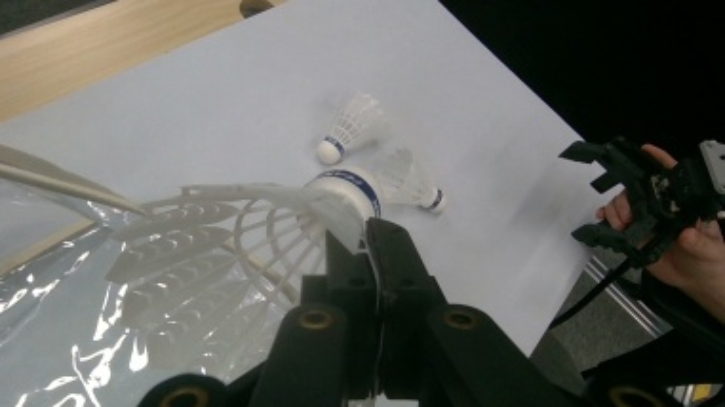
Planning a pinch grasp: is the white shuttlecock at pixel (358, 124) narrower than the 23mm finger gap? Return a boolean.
false

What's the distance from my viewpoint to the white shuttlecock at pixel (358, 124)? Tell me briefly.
Seen from the camera, the white shuttlecock at pixel (358, 124) lies at a depth of 431mm.

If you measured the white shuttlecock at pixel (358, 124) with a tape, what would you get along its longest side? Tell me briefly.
In real life, the white shuttlecock at pixel (358, 124) is about 84mm long.

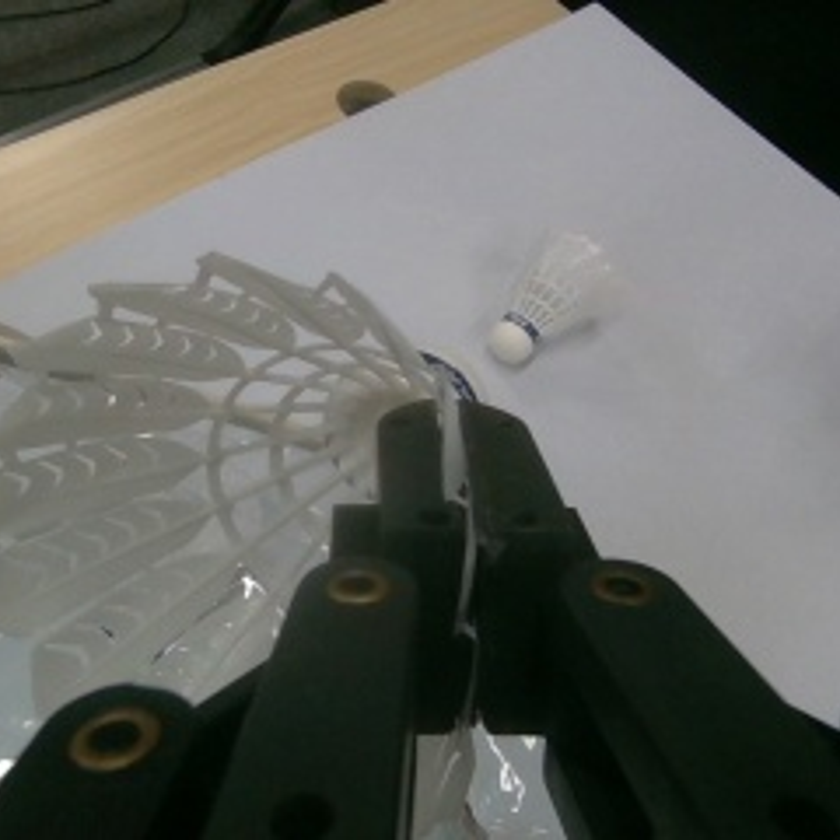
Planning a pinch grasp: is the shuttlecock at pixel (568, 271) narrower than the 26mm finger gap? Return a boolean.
false

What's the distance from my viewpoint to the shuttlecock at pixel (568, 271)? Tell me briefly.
Seen from the camera, the shuttlecock at pixel (568, 271) lies at a depth of 432mm.

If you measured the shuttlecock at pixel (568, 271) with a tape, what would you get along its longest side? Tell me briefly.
In real life, the shuttlecock at pixel (568, 271) is about 79mm long.

